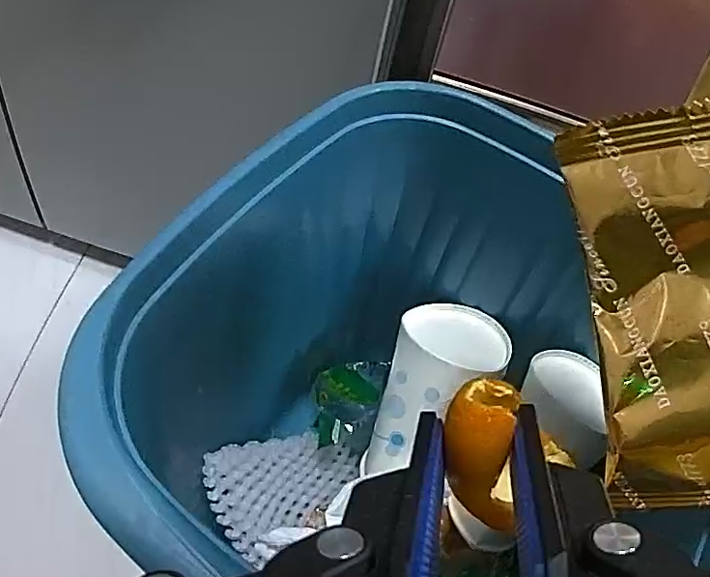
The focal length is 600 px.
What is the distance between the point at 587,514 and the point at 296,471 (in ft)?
0.702

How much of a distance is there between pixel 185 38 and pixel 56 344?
0.547m

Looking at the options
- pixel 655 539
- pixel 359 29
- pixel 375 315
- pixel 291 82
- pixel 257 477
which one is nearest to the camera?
pixel 655 539

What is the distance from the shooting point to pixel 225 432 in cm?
27.3

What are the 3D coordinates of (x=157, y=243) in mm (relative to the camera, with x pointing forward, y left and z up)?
(173, 60, 13)

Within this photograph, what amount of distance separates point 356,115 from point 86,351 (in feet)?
0.436

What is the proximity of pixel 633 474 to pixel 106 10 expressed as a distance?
0.616m

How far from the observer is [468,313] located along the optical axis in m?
0.268

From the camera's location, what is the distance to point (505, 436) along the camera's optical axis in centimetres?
11.6

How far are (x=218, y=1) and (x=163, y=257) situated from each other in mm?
424

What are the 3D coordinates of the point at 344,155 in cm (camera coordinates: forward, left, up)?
(22.9, 0.5, 5.2)

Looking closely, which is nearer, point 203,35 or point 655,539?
point 655,539

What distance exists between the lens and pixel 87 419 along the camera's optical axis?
0.441 feet

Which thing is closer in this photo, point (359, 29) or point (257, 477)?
point (257, 477)

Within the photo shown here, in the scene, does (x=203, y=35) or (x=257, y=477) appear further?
(x=203, y=35)

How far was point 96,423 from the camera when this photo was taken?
0.441 feet

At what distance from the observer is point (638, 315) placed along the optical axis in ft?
0.443

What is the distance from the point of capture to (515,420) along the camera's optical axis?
0.115 m

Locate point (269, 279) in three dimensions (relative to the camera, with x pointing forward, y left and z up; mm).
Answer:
(239, 34, 3)

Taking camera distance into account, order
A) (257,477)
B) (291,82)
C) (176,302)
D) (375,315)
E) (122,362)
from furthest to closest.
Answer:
1. (291,82)
2. (375,315)
3. (257,477)
4. (176,302)
5. (122,362)

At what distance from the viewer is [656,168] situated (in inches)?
4.79

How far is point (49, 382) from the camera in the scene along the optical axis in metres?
0.823

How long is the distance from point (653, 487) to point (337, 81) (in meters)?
0.487
